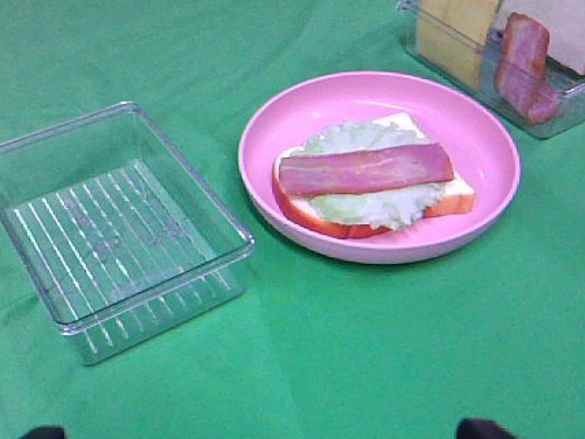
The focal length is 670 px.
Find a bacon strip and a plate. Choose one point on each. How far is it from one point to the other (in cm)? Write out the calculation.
Bacon strip: pixel (365, 171), depth: about 49.9 cm
Plate: pixel (477, 144), depth: about 54.4 cm
Gap across the image: about 10.1 cm
Depth gap = 54.4 - 49.9 = 4.5 cm
Straight-line distance = sqrt(gap across the image^2 + depth gap^2) = sqrt(10.1^2 + 4.5^2) = 11.1 cm
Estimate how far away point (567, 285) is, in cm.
46.8
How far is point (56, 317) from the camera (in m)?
0.396
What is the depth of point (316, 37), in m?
0.688
